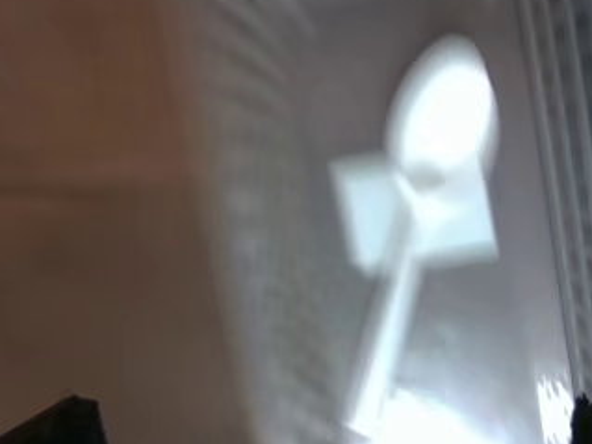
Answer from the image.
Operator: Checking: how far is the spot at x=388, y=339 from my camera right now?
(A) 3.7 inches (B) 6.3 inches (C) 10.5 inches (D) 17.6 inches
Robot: C
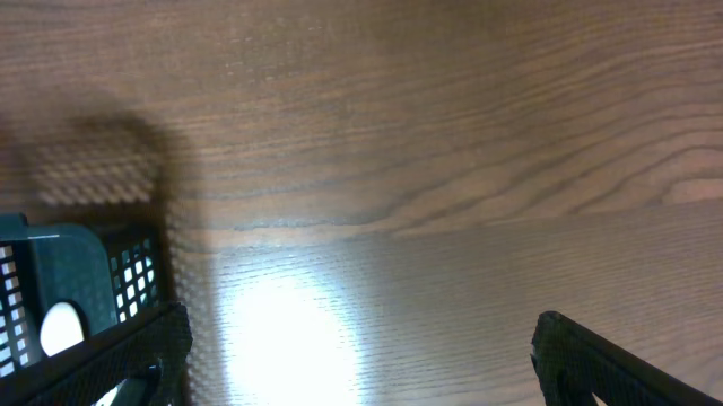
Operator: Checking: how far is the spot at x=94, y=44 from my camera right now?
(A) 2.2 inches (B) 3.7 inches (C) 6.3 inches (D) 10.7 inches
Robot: D
